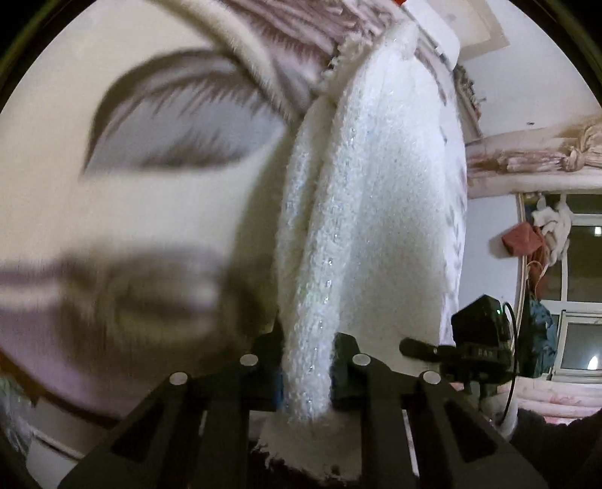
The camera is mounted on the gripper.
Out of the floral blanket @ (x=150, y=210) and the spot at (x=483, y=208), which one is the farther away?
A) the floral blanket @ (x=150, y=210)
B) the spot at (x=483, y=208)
B
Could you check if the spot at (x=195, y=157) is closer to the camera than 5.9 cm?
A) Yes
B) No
B
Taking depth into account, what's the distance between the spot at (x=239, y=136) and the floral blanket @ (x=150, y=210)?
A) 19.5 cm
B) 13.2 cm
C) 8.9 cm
C
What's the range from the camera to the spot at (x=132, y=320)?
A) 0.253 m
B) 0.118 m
B
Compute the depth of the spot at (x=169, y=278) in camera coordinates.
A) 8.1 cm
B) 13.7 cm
B
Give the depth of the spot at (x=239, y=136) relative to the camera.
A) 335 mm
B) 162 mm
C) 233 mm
B
